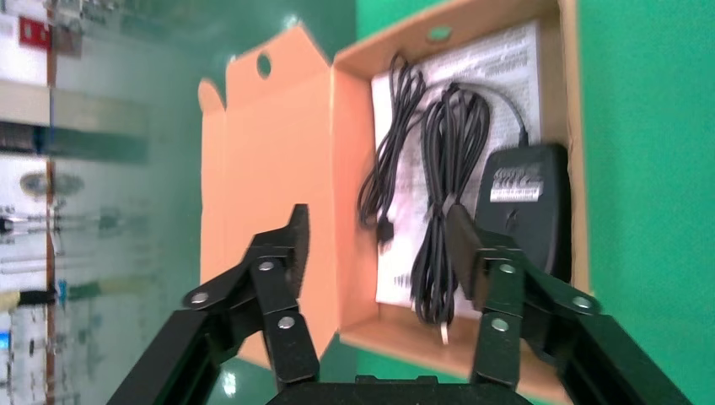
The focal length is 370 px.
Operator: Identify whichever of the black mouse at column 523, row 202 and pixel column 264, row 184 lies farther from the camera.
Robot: pixel column 264, row 184
